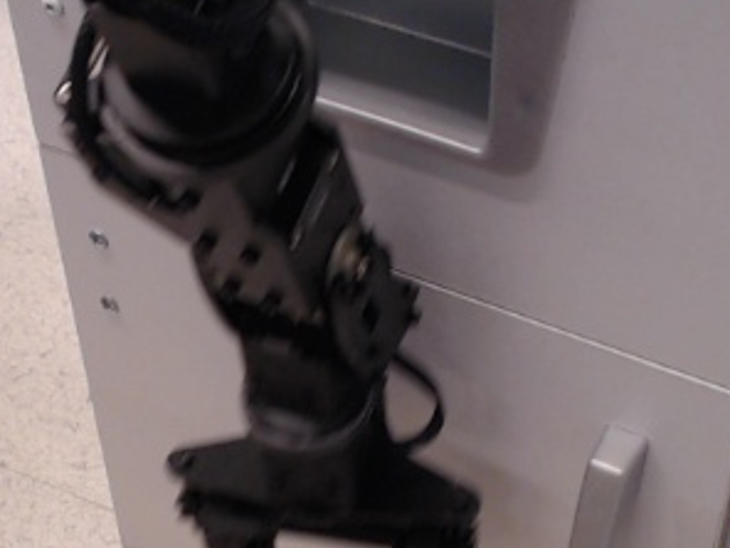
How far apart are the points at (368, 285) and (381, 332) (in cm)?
2.5
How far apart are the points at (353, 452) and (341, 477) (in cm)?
0.9
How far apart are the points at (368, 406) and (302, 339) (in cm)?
3.8
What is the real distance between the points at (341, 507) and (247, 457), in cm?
3.9
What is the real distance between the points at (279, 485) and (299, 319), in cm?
6.9
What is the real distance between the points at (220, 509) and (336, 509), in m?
0.045
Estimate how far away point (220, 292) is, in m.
0.416
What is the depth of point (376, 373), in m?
0.430
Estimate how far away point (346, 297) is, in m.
0.388
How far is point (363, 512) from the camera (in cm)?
47.5
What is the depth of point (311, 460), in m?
0.455
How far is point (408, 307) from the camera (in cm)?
43.7
